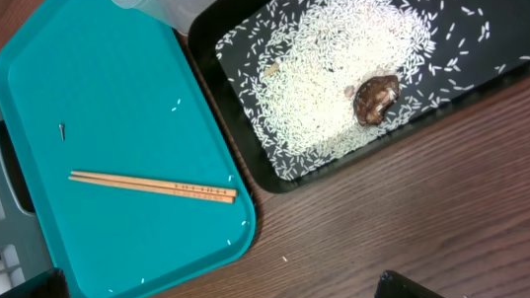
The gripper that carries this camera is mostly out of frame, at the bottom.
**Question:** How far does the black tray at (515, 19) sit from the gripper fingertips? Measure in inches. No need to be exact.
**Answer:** 12 inches.

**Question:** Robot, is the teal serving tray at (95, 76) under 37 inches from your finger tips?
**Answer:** Yes

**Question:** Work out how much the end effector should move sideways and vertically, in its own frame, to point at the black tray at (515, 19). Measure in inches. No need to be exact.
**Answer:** 8 inches to the right and 3 inches up.

